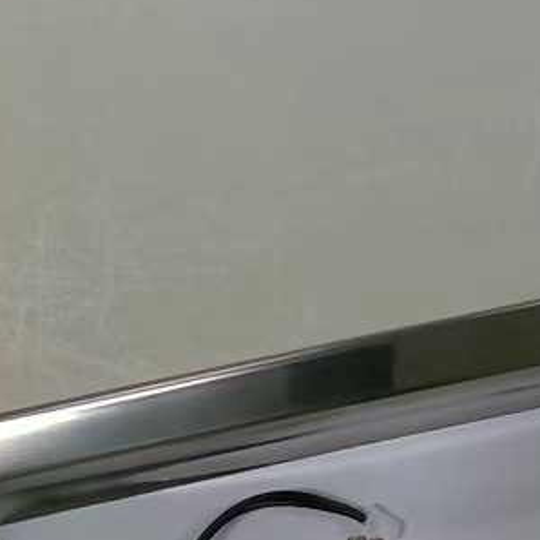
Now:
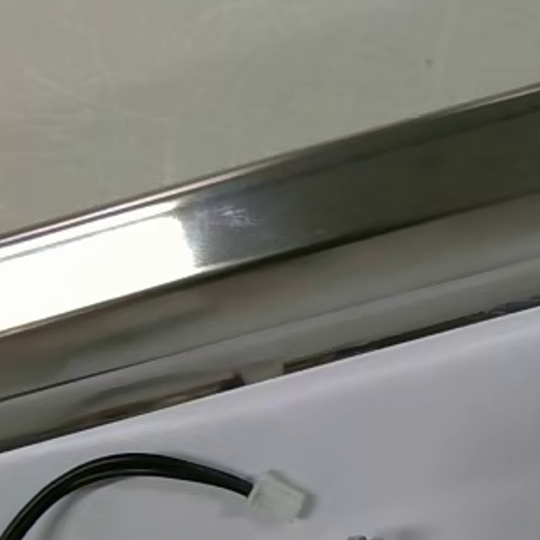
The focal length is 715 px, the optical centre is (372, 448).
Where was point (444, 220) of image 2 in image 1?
[521, 370]
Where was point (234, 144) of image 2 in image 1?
[362, 276]
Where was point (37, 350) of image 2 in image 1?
[254, 433]
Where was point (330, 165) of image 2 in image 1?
[454, 334]
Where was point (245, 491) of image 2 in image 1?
[361, 519]
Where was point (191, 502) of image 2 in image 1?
[319, 524]
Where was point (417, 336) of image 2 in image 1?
[481, 418]
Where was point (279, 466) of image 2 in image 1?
[381, 502]
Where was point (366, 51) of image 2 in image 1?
[458, 218]
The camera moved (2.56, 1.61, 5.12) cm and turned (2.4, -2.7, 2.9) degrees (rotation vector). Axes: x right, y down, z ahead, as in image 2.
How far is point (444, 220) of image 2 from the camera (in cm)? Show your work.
In image 1: (521, 370)
Lens distortion: small
Without the rotation = (521, 370) rotated by (-2.4, 2.7, -2.9) degrees = (552, 391)
Disparity in y = 391 - 220 = 171 px
Pixels from centre = 391 - 448 = -57 px
Depth = (focal length × move down - pixels from centre × move ahead) / disparity = (715 × 1.61 - (-57) × 5.12) / 171 = (1151.15 - (-291.84)) / 171 = 1442.99 / 171 = 8.4 cm
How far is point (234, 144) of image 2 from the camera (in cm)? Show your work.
In image 1: (362, 276)
Lens distortion: small
Without the rotation = (362, 276) rotated by (-2.4, 2.7, -2.9) degrees = (388, 307)
Disparity in y = 307 - 144 = 163 px
Pixels from centre = 307 - 448 = -141 px
Depth = (focal length × move down - pixels from centre × move ahead) / disparity = (715 × 1.61 - (-141) × 5.12) / 163 = (1151.15 - (-721.92)) / 163 = 1873.07 / 163 = 11.5 cm
